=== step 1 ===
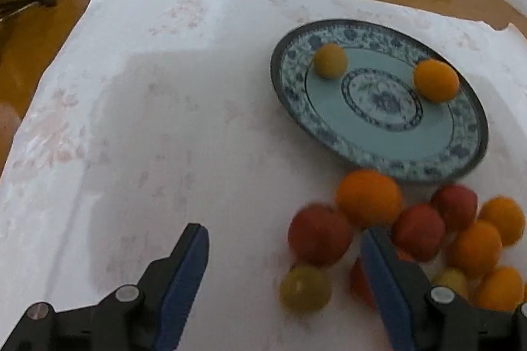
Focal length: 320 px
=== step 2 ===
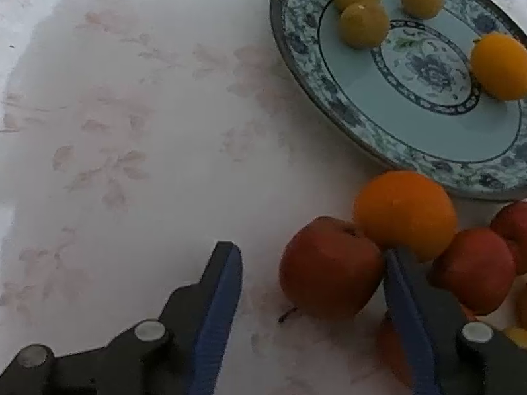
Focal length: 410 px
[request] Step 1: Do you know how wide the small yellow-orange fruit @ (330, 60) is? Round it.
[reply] 1 inch.
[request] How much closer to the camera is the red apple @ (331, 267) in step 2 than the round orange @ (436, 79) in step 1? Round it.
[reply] 4 inches.
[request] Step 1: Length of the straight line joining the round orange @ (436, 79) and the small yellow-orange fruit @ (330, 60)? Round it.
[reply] 3 inches.
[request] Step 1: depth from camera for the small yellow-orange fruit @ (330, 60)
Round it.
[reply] 9 inches.
